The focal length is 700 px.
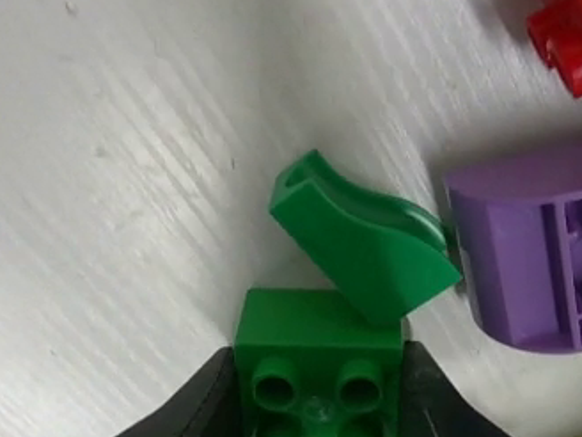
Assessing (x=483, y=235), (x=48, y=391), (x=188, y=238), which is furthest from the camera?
(x=48, y=391)

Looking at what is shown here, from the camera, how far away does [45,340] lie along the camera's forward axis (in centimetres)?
15.6

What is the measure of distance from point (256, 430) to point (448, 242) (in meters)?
0.054

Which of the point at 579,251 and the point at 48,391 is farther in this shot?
the point at 48,391

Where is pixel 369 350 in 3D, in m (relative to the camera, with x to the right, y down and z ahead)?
(0.015, 0.025, 0.129)

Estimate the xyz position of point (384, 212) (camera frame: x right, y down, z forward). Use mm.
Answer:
(17, -1, 127)

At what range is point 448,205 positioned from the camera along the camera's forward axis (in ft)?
0.435

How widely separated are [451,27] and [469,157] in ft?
0.077

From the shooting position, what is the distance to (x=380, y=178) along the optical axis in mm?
132

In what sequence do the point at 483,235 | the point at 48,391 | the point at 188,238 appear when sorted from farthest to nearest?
the point at 48,391
the point at 188,238
the point at 483,235

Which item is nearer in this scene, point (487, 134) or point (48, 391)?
point (487, 134)

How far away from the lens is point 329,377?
0.436 feet

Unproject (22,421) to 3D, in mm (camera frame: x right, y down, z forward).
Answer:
(-63, 48, 168)

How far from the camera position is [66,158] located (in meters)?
0.136

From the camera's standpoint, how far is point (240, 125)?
13.0cm

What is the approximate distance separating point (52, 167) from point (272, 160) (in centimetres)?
4.2

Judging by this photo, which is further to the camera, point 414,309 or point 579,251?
point 414,309

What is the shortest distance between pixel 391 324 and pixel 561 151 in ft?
0.146

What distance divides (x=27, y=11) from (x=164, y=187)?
37 mm

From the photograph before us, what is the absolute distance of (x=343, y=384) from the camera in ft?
0.423

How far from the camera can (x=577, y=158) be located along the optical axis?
0.115 meters

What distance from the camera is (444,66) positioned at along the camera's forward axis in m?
0.121

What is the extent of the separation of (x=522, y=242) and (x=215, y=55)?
0.061 metres
